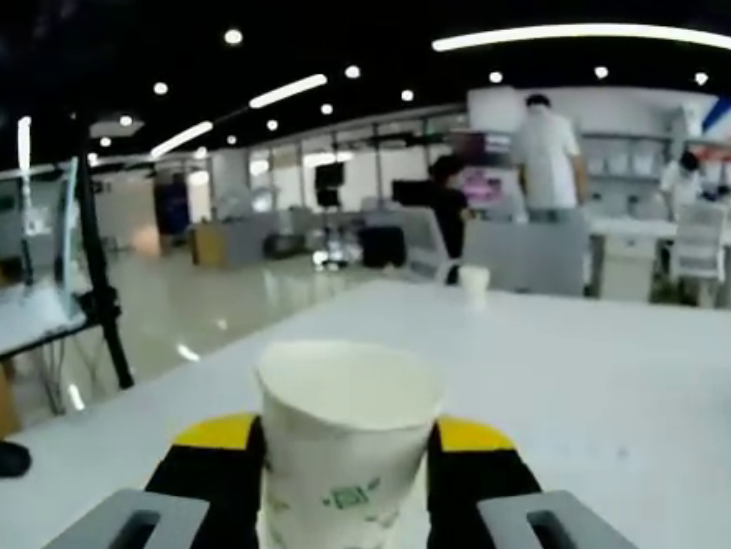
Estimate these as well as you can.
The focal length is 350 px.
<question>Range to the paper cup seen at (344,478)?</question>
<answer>Close to 8.4 cm.</answer>
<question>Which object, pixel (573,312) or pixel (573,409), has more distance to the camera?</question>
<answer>My answer is pixel (573,312).</answer>
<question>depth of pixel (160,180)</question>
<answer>Approximately 522.7 cm.</answer>
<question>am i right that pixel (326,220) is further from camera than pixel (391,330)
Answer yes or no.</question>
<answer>Yes</answer>
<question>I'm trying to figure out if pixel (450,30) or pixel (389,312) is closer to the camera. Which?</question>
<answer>Pretty sure it's pixel (389,312).</answer>
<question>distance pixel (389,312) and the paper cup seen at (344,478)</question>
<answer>Best guess: 76.7 cm.</answer>
